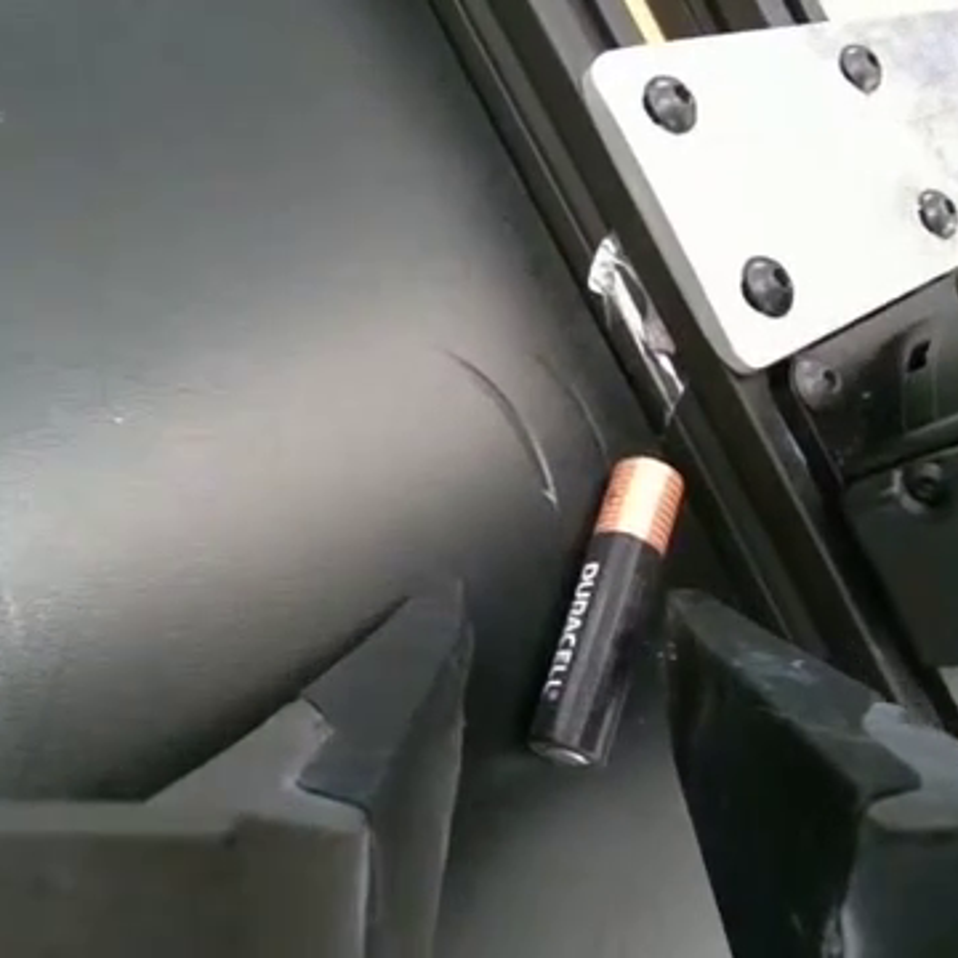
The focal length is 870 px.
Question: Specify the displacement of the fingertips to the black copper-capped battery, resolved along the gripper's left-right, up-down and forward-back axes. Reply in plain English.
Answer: Move the gripper 6 millimetres to the right, 3 millimetres up and 1 millimetre back.

